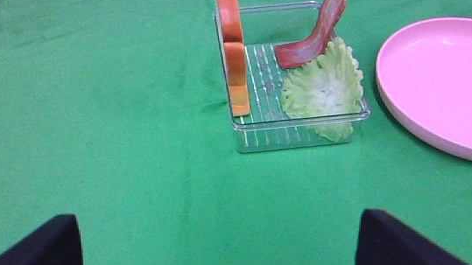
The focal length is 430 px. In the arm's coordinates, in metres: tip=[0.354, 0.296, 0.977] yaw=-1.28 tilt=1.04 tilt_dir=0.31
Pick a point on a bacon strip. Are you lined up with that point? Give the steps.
Bacon strip: pixel (315, 30)
Going straight down, the gripper lands: below the picture
Error right in the picture ~ 0.117 m
Error up in the picture ~ 0.370 m
Picture right, in the arm's axes = (cos(yaw), sin(yaw)) = (cos(-1.28), sin(-1.28)) = (0.287, -0.958)
Picture up, in the arm's axes = (-sin(yaw), cos(yaw)) = (0.958, 0.287)
Move = error right * picture right + error up * picture up = 0.117 * (0.287, -0.958) + 0.370 * (0.958, 0.287) = (0.388, -0.006) m
Target = tip + move = (0.354, 0.296) + (0.388, -0.006) = (0.742, 0.290) m
Length of the move = sqrt(0.388**2 + (-0.006)**2) = 0.388 m
Lined up (within 0.02 m)? 0.388 >= 0.02, so no
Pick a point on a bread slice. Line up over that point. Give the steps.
Bread slice: pixel (229, 26)
Going straight down, the gripper lands: below the picture
Error right in the picture ~ 0.010 m
Error up in the picture ~ 0.268 m
Picture right, in the arm's axes = (cos(yaw), sin(yaw)) = (cos(-1.28), sin(-1.28)) = (0.287, -0.958)
Picture up, in the arm's axes = (-sin(yaw), cos(yaw)) = (0.958, 0.287)
Move = error right * picture right + error up * picture up = 0.010 * (0.287, -0.958) + 0.268 * (0.958, 0.287) = (0.260, 0.067) m
Target = tip + move = (0.354, 0.296) + (0.260, 0.067) = (0.614, 0.363) m
Length of the move = sqrt(0.260**2 + 0.067**2) = 0.268 m
Already lined up (within 0.02 m)? 0.268 >= 0.02, so no
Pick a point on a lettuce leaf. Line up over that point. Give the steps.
Lettuce leaf: pixel (322, 88)
Going straight down, the gripper lands: below the picture
Error right in the picture ~ 0.117 m
Error up in the picture ~ 0.289 m
Picture right, in the arm's axes = (cos(yaw), sin(yaw)) = (cos(-1.28), sin(-1.28)) = (0.287, -0.958)
Picture up, in the arm's axes = (-sin(yaw), cos(yaw)) = (0.958, 0.287)
Move = error right * picture right + error up * picture up = 0.117 * (0.287, -0.958) + 0.289 * (0.958, 0.287) = (0.310, -0.029) m
Target = tip + move = (0.354, 0.296) + (0.310, -0.029) = (0.664, 0.267) m
Length of the move = sqrt(0.310**2 + (-0.029)**2) = 0.311 m
Already lined up (within 0.02 m)? 0.311 >= 0.02, so no
